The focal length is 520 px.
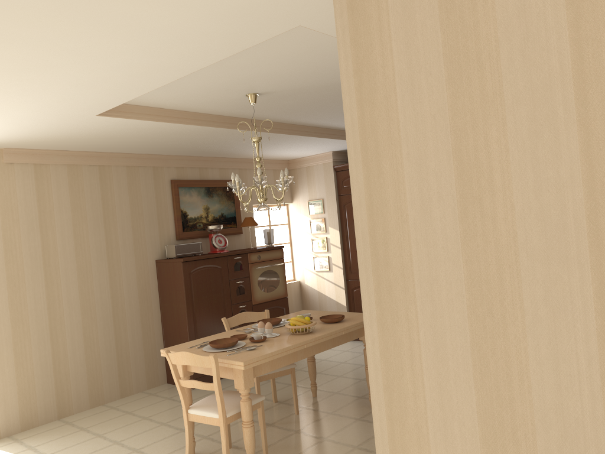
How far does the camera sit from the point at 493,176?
1386mm

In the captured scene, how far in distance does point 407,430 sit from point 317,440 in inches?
94.8

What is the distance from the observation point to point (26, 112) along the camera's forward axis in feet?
11.5

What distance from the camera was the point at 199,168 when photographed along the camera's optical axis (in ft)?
20.4

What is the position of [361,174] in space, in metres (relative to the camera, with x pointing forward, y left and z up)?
(1.67, -0.19, 0.17)

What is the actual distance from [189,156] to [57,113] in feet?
8.13

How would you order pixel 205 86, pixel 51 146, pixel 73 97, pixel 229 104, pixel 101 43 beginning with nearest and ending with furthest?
pixel 101 43, pixel 73 97, pixel 205 86, pixel 229 104, pixel 51 146

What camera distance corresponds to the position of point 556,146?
128 centimetres

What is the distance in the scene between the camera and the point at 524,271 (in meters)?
1.35

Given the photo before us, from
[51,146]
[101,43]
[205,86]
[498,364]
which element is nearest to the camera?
[498,364]

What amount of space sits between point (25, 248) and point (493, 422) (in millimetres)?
4480

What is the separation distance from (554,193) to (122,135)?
401 centimetres

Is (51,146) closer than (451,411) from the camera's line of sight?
No

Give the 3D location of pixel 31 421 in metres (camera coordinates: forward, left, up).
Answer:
(4.66, 2.41, -1.73)

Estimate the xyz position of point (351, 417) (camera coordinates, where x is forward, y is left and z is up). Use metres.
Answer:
(4.20, -0.39, -1.53)

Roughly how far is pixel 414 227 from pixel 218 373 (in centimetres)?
212

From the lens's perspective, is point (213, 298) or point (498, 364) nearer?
point (498, 364)

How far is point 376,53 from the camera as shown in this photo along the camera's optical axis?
160cm

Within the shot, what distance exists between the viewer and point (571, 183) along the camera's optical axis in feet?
4.14

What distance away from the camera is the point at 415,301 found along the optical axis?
157 centimetres

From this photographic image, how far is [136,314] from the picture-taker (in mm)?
5485

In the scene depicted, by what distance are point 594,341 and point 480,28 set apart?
840 millimetres

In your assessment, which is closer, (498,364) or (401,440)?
(498,364)
